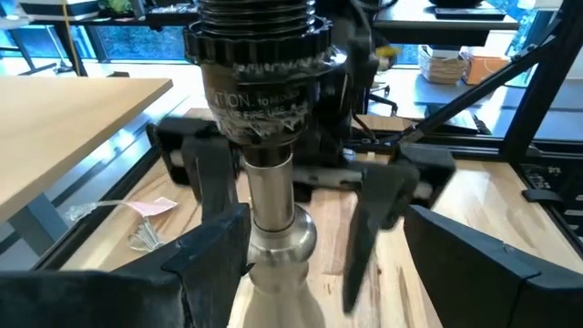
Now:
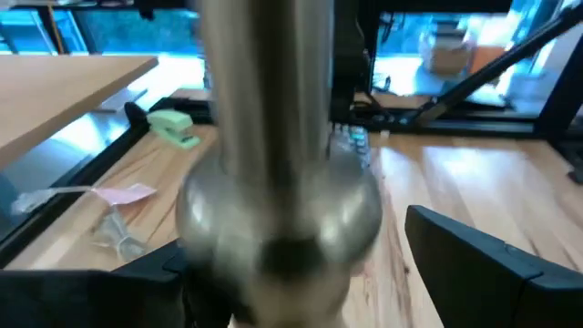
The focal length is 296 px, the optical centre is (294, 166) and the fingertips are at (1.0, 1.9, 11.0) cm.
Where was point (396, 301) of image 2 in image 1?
[369, 294]
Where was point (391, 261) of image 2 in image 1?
[367, 263]
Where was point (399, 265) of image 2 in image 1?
[374, 267]
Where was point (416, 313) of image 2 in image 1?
[384, 304]
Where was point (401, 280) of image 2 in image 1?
[374, 278]
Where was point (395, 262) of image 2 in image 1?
[371, 265]
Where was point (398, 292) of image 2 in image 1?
[371, 288]
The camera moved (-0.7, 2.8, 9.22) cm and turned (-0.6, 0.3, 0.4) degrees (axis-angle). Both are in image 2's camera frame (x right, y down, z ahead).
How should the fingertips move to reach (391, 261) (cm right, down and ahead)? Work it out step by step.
In image 1: (367, 263)
Lens distortion: small
Without the rotation = (367, 263) rotated by (0.6, -0.3, -0.4) degrees = (366, 259)
Parallax in x = 366 - 391 = -25 px
Pixels from centre = 366 - 294 = 72 px
Depth = (focal length * move right - pixels from centre * move ahead) / parallax = (296 * (-0.7) - 72 * 9.22) / (-25) = (-207.2 - 663.84) / (-25) = -871.04 / (-25) = 34.8 cm
Right of the camera = (x - centre x) * depth / focal length = (391 - 294) * 34.8 / 296 = 11.4 cm
Down from the camera = (y - centre y) * depth / focal length = (261 - 166) * 34.8 / 296 = 11.2 cm
From the fingertips = (right, down, depth) - fingertips = (11.4, 11.2, 34.8) - (1.0, 1.9, 11.0) = (10.4, 9.3, 23.8) cm
Between the fingers? no
